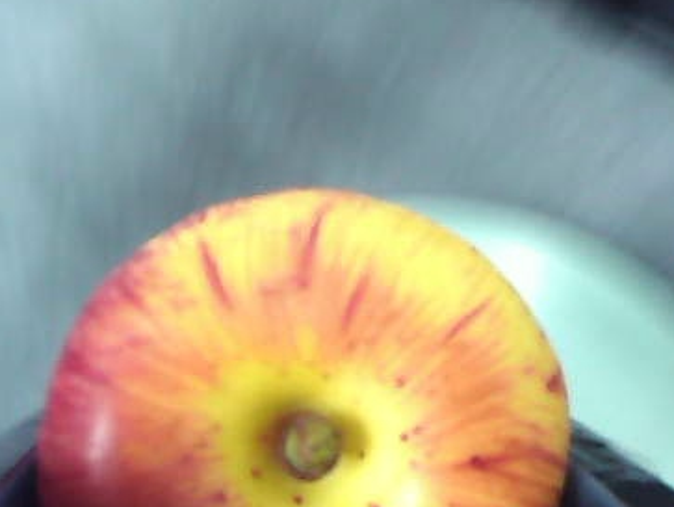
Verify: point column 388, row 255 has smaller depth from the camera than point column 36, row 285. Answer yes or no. yes
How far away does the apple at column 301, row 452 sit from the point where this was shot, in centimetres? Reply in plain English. It's 9.9 cm away.
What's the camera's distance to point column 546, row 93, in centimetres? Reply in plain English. The camera is 30.0 cm from point column 546, row 93.
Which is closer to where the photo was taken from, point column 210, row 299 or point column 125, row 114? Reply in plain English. It looks like point column 210, row 299 is nearer.
